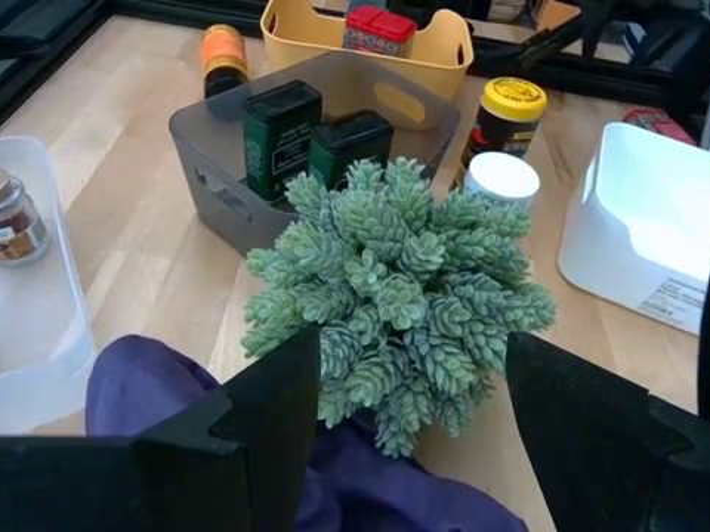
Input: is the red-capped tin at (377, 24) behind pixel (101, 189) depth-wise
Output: yes
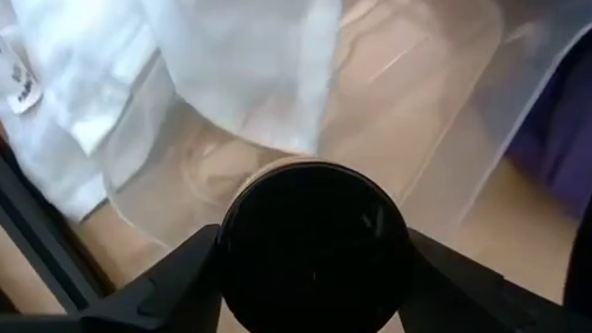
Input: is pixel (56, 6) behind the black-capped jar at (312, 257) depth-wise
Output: yes
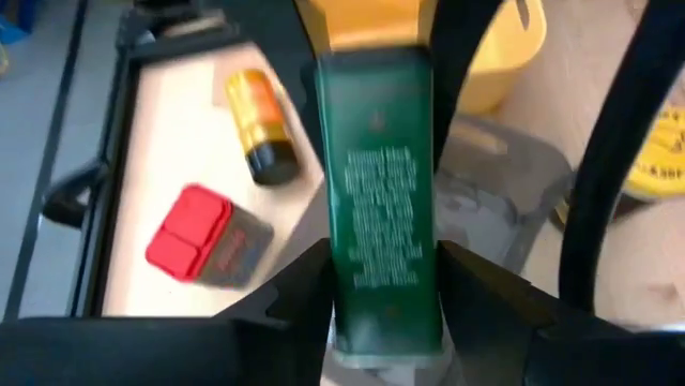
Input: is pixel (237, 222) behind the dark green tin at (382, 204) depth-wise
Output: yes
